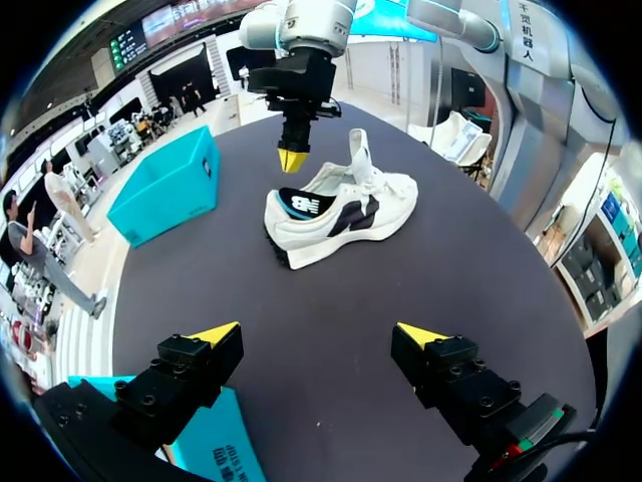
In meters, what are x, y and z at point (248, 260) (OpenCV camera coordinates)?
(-0.127, 0.026, 0.366)

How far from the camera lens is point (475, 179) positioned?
1153 millimetres

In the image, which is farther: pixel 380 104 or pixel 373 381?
pixel 380 104

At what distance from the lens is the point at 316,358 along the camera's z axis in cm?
25.2

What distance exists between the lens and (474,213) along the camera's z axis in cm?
37.0

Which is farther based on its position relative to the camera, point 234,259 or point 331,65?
point 234,259

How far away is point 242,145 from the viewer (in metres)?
0.708

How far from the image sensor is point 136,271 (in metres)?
0.387

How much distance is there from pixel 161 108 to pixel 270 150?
265.89 inches

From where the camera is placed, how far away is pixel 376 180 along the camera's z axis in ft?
1.028

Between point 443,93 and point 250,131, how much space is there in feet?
5.441

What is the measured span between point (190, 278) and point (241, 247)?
0.123 meters

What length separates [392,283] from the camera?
1.004 ft

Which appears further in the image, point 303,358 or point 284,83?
point 303,358

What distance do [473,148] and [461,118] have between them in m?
0.278

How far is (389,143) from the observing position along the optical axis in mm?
578

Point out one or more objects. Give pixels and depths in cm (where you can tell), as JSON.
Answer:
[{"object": "tongue", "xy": [359, 151]}, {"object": "sneaker", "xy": [341, 206], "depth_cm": 29.1}]

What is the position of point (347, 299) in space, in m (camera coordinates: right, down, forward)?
(0.041, 0.078, 0.300)
